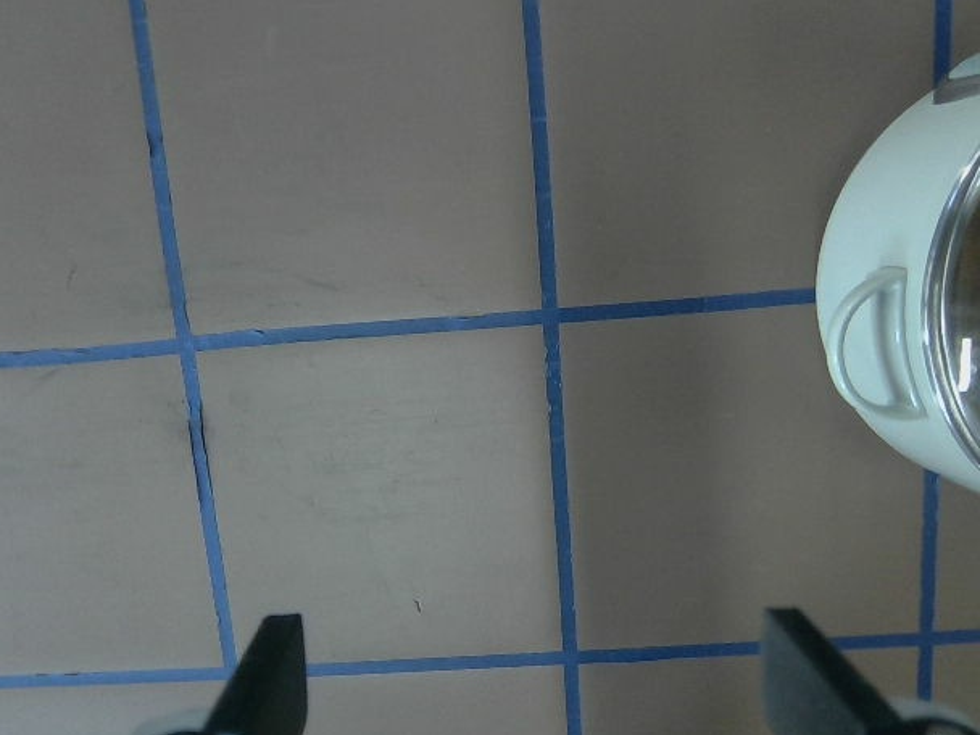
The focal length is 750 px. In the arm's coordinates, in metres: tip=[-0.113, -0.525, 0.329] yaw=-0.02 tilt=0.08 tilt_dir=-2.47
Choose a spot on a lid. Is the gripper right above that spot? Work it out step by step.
Lid: pixel (953, 268)
Going straight down, the gripper lands at: (517, 371)
Gap right in the image ≈ 0.194 m
Gap up in the image ≈ 0.069 m
Image right, in the arm's axes = (cos(yaw), sin(yaw)) = (cos(-0.02), sin(-0.02)) = (1.000, -0.020)
Image up, in the arm's axes = (-sin(yaw), cos(yaw)) = (0.020, 1.000)
Move = gap right · image right + gap up · image up = 0.194 · (1.000, -0.020) + 0.069 · (0.020, 1.000) = (0.195, 0.065) m
New position = tip + move = (-0.113, -0.525) + (0.195, 0.065) = (0.082, -0.460) m
Distance to move = √(0.195² + 0.065²) = 0.206 m
Lined up (within 0.02 m)? 0.206 ≥ 0.02, so no
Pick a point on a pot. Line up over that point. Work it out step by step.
Pot: pixel (900, 257)
Going straight down, the gripper lands at: (517, 371)
Gap right in the image ≈ 0.180 m
Gap up in the image ≈ 0.074 m
Image right, in the arm's axes = (cos(yaw), sin(yaw)) = (cos(-0.02), sin(-0.02)) = (1.000, -0.020)
Image up, in the arm's axes = (-sin(yaw), cos(yaw)) = (0.020, 1.000)
Move = gap right · image right + gap up · image up = 0.180 · (1.000, -0.020) + 0.074 · (0.020, 1.000) = (0.181, 0.070) m
New position = tip + move = (-0.113, -0.525) + (0.181, 0.070) = (0.068, -0.455) m
Distance to move = √(0.181² + 0.070²) = 0.194 m
Lined up already (within 0.02 m)? 0.194 ≥ 0.02, so no
